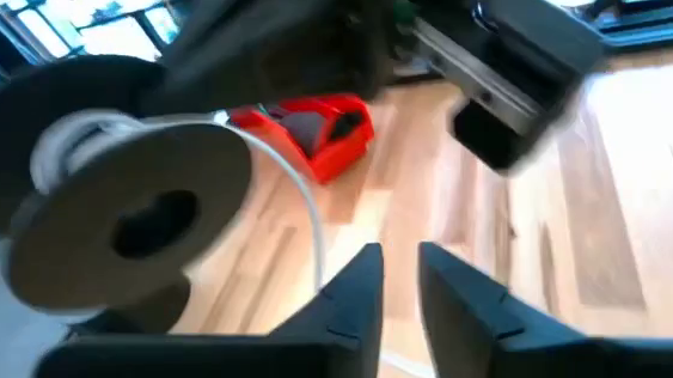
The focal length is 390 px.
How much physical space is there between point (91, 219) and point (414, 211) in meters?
0.355

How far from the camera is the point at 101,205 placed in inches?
4.16

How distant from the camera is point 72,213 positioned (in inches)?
4.01

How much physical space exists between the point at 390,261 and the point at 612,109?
1.067 ft

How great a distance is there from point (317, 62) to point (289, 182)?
40.1 cm

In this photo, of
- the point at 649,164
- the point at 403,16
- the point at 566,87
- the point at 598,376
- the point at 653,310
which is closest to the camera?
the point at 598,376

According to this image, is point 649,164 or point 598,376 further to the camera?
point 649,164

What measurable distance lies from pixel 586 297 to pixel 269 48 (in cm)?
31.0

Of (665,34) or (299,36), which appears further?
(665,34)

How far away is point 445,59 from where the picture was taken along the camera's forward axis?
12.4cm

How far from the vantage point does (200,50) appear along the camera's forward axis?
125 mm

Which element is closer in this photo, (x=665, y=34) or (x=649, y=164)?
(x=649, y=164)

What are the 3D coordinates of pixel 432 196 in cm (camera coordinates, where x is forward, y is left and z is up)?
(43.2, -10.8, -0.9)

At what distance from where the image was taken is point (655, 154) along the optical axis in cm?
37.3

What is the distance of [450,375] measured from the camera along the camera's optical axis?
0.250ft

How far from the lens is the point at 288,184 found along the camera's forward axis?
537 mm

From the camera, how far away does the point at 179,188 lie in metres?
0.119

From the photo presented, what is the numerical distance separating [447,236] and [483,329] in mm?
341

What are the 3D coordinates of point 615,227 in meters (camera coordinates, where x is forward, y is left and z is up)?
(0.330, -0.250, -0.035)

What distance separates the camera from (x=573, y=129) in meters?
0.435

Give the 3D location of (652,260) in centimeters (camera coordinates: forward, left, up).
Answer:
(30.0, -26.0, -5.9)

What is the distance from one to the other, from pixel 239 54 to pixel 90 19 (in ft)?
10.282

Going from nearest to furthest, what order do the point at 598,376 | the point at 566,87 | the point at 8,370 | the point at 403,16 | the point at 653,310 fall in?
the point at 598,376, the point at 566,87, the point at 403,16, the point at 653,310, the point at 8,370
